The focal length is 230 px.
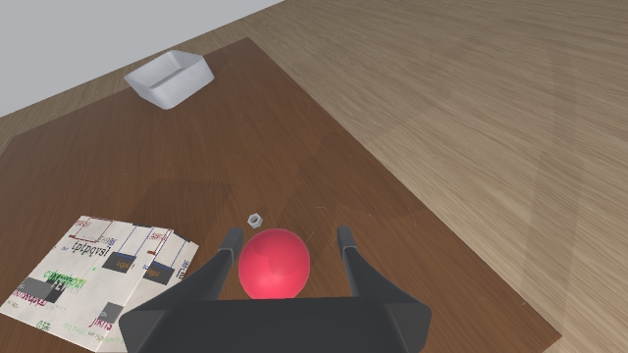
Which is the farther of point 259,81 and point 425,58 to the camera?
point 425,58

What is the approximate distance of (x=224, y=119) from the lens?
382 millimetres

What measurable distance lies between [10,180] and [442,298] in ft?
2.25

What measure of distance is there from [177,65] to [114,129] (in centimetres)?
21.8

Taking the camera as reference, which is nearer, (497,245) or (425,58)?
(497,245)

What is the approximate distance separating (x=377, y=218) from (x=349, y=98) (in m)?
1.75

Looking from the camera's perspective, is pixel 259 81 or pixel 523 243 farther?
pixel 523 243

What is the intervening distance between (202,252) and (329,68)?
2.27 meters

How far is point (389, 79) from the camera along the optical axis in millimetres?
1868

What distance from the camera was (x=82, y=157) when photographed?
15.83 inches

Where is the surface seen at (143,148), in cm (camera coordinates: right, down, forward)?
(-28.4, -4.7, 37.9)

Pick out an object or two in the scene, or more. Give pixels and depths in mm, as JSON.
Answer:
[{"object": "ball", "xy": [274, 265], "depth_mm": 156}, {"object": "nut", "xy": [252, 219], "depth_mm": 244}, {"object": "tray", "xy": [175, 85], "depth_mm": 434}, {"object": "box", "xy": [99, 280], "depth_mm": 190}]

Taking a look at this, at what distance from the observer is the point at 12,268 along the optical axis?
0.909 ft

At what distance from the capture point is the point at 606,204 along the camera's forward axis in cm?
98.0

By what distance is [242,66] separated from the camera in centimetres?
49.7

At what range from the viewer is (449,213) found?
109.7cm

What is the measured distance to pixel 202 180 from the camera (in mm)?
301

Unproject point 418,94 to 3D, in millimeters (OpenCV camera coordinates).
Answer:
(774, -607, 1679)
